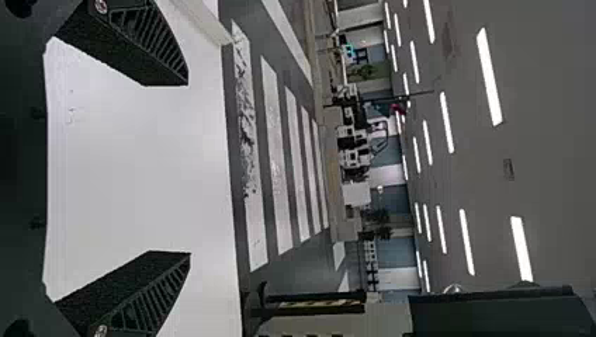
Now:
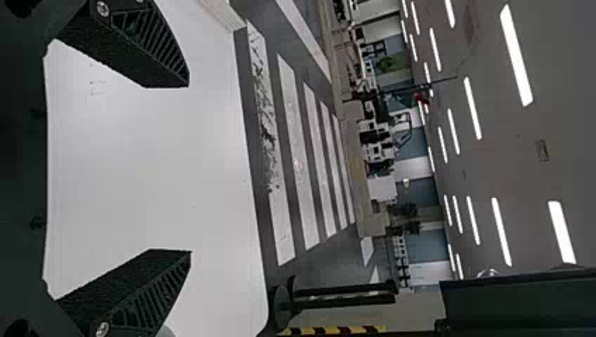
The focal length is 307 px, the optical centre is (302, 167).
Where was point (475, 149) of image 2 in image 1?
[447, 161]
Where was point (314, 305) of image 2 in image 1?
[284, 312]
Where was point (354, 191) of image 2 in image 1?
[329, 196]
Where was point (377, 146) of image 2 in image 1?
[354, 152]
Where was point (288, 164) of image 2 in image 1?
[266, 169]
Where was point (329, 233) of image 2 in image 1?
[303, 238]
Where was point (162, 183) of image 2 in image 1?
[141, 211]
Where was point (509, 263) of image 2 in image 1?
[472, 272]
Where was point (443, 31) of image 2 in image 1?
[423, 45]
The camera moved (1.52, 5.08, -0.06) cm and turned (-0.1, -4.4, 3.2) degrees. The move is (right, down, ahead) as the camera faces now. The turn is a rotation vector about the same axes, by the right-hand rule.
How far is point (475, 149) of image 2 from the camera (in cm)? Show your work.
Match in image 1: (447, 161)
Lens distortion: small
Without the rotation = (447, 161) rotated by (0.1, 4.4, -3.2) degrees = (476, 151)
Disparity in y = 151 - 149 = 2 px, too small to triangulate
Depth ~ 636.4 cm
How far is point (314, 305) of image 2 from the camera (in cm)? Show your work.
Match in image 1: (284, 312)
Lens distortion: small
Without the rotation = (284, 312) rotated by (0.1, 4.4, -3.2) degrees = (316, 311)
Disparity in y = 311 - 305 = 6 px, too small to triangulate
Depth ~ 223.9 cm
